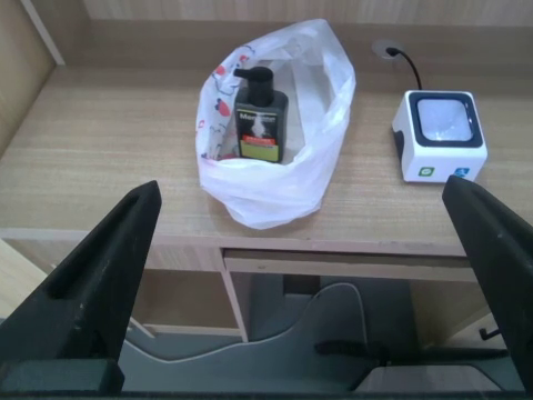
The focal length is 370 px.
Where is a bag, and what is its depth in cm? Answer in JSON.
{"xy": [270, 193], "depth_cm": 40.4}
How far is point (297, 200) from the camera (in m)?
0.417
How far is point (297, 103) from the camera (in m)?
0.565
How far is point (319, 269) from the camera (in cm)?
54.8
